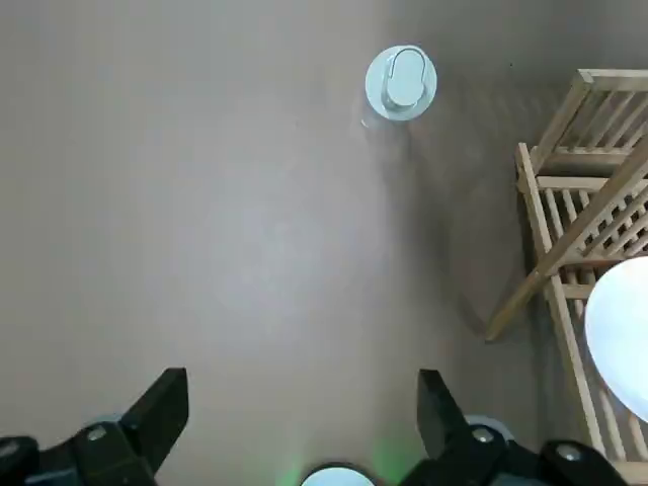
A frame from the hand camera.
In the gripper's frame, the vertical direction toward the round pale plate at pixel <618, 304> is down.
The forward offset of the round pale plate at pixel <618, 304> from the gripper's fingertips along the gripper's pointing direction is 269 millimetres.
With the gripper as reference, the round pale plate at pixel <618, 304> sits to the right.
